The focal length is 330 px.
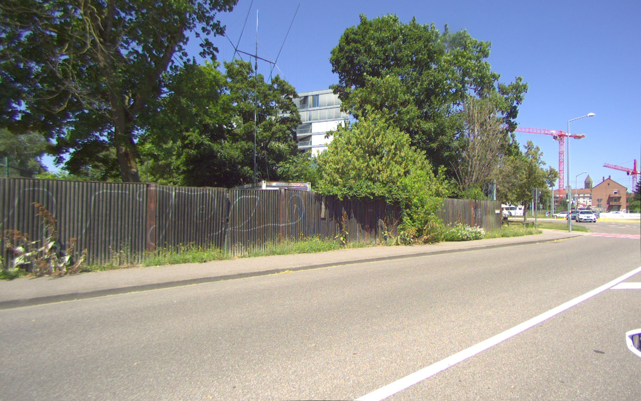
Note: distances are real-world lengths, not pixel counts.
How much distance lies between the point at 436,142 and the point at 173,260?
1702cm

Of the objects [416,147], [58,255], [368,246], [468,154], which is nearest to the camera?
[58,255]

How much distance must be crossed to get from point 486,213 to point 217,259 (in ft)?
53.2

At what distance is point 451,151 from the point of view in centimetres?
2393

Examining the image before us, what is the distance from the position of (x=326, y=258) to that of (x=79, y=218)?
246 inches

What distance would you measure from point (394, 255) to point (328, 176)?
307 inches

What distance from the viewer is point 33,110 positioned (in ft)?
42.5

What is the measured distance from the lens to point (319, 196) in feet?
39.5

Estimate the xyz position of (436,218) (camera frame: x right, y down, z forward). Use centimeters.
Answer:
(503, 67, 1450)

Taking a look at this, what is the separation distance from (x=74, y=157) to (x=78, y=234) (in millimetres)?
12890

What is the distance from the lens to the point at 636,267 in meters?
8.39

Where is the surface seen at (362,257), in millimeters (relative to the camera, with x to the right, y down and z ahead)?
(1177, 1563, 9849)

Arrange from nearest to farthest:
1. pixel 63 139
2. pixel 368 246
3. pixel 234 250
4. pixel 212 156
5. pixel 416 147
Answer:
pixel 234 250
pixel 368 246
pixel 63 139
pixel 416 147
pixel 212 156

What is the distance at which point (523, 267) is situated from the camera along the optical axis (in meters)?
8.60

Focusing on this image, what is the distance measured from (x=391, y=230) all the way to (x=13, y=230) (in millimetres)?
12138

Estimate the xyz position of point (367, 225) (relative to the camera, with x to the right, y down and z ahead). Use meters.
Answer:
(1.85, 0.90, 13.58)

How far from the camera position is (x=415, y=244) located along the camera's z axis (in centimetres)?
1278

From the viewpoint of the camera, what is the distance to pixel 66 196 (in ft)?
25.3

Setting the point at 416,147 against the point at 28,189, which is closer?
the point at 28,189

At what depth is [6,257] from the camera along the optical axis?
23.2 feet

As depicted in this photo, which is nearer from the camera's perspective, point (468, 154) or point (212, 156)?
point (468, 154)

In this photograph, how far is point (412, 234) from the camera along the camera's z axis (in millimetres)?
14777

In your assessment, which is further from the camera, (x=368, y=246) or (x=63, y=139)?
(x=63, y=139)
